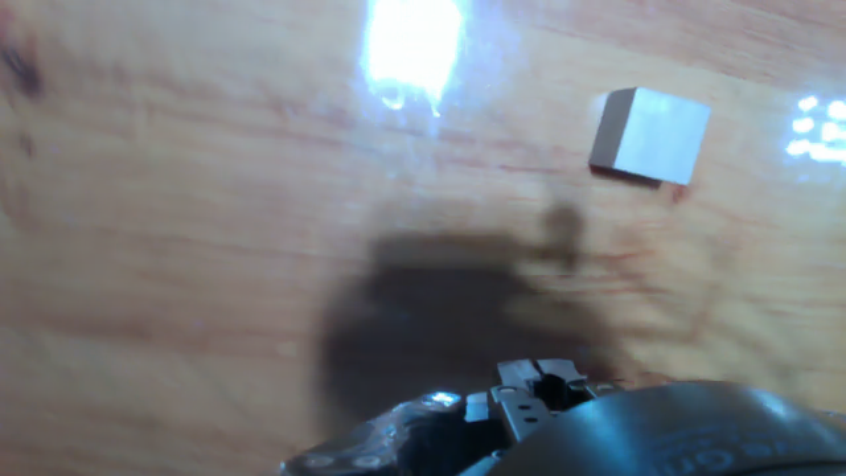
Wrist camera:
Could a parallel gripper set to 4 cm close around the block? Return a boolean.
false
